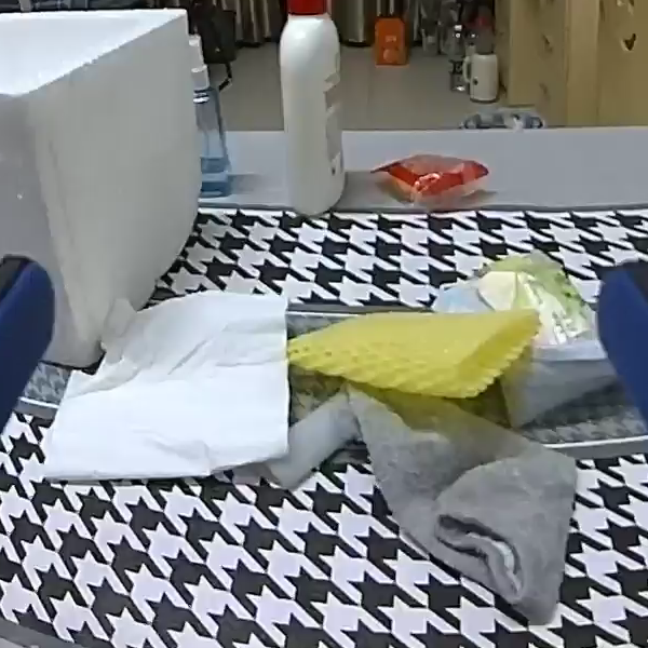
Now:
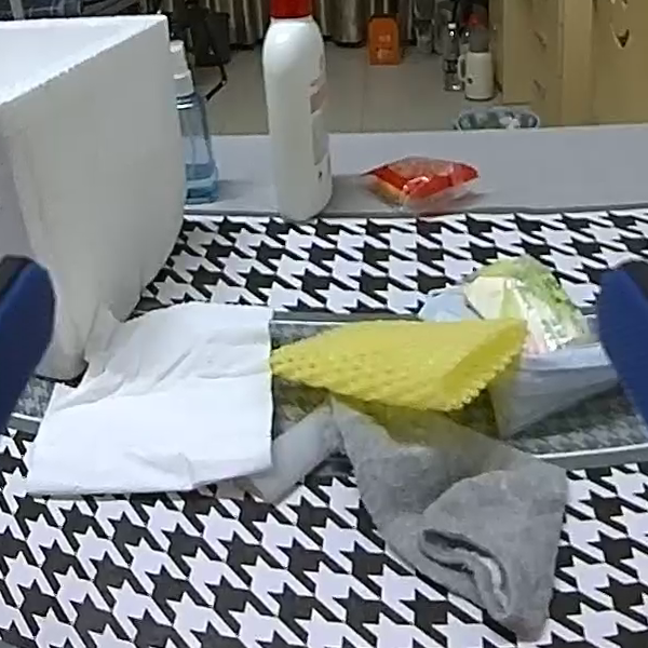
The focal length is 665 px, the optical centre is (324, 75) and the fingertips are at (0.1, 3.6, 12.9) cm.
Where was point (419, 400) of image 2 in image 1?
[434, 387]
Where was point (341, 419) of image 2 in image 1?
[358, 407]
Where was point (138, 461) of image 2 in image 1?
[156, 447]
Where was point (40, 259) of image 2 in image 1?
[49, 255]
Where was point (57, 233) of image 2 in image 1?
[76, 224]
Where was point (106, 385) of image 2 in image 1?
[123, 372]
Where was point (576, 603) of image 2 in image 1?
[585, 588]
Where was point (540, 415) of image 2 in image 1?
[550, 405]
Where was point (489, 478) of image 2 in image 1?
[502, 466]
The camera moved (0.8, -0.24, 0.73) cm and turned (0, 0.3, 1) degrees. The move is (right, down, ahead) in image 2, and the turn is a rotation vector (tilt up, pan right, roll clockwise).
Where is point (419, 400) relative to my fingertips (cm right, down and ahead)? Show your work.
Match in image 1: (434, 387)
Lens distortion: too large to triangulate
Depth by eye ~ 22.6 cm
Right of the camera ~ 3.6 cm
Down from the camera ~ 12.2 cm
Offset = (right, down, depth) - fingertips = (3.6, 12.2, 22.6) - (0.1, 3.6, 12.9) = (3.5, 8.6, 9.7) cm
Between the fingers? no
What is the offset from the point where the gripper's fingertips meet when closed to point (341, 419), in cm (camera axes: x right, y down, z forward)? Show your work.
Match in image 1: (358, 407)
Lens distortion: too large to triangulate
Depth by eye ~ 24.6 cm
Right of the camera ~ 0.7 cm
Down from the camera ~ 14.1 cm
Offset = (right, down, depth) - fingertips = (0.7, 14.1, 24.6) - (0.1, 3.6, 12.9) = (0.6, 10.5, 11.7) cm
Between the fingers? no
